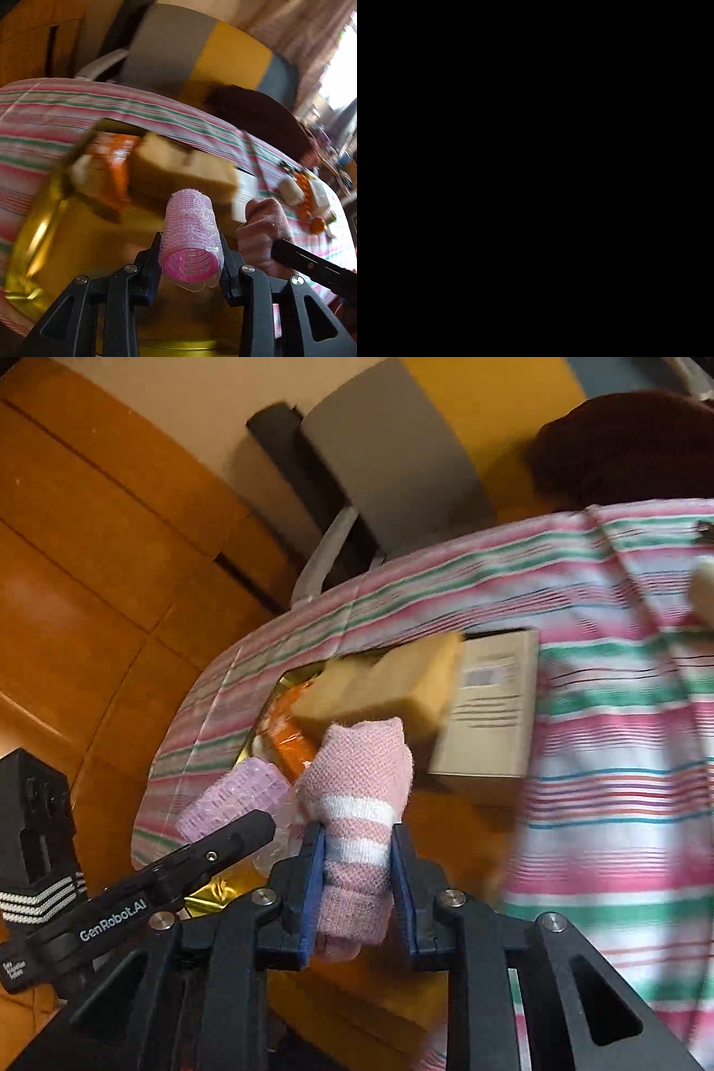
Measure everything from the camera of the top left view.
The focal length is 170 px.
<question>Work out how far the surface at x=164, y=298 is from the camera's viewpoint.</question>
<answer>~16.3 cm</answer>
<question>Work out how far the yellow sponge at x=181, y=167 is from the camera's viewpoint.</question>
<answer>~20.2 cm</answer>
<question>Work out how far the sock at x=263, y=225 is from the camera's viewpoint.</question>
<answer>~12.4 cm</answer>
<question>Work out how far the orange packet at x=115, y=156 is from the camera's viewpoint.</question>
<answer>~18.3 cm</answer>
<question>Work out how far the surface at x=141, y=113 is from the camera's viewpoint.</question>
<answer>~34.6 cm</answer>
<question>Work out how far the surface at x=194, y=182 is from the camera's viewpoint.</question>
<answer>~19.6 cm</answer>
